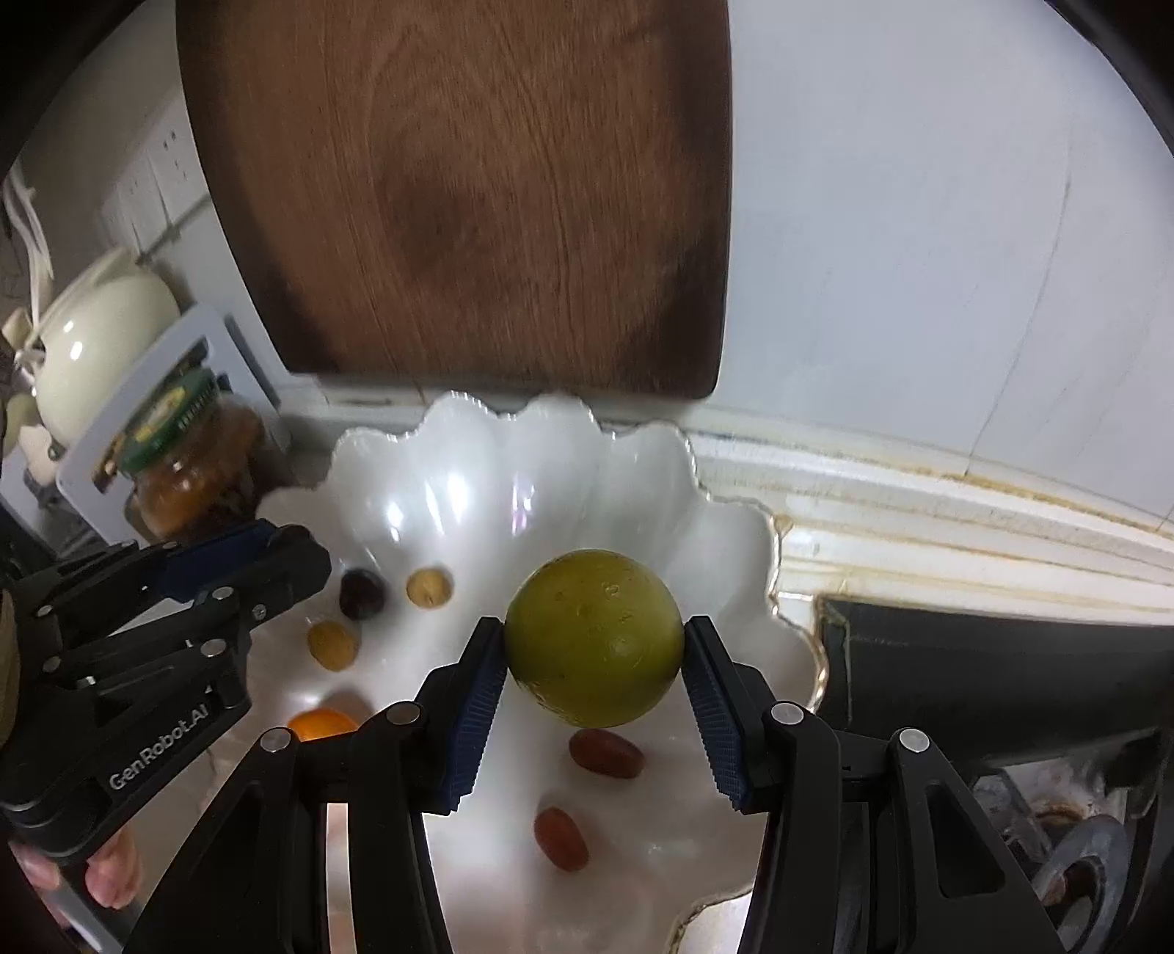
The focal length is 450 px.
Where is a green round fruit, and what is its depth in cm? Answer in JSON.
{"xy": [594, 637], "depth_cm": 9.8}
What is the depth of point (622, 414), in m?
0.234
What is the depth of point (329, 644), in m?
0.198
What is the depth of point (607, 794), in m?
0.161
